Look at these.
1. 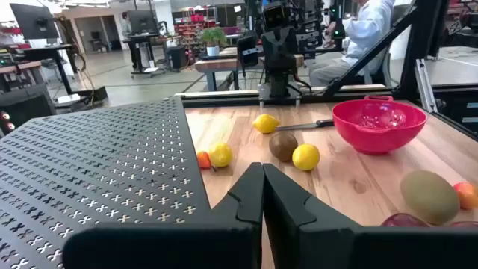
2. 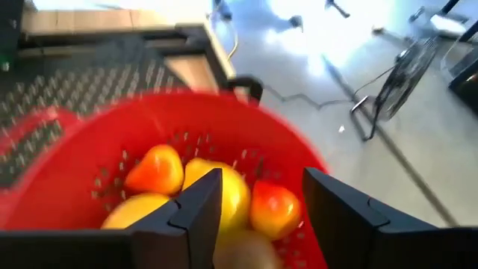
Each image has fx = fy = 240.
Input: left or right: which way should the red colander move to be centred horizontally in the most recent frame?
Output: right
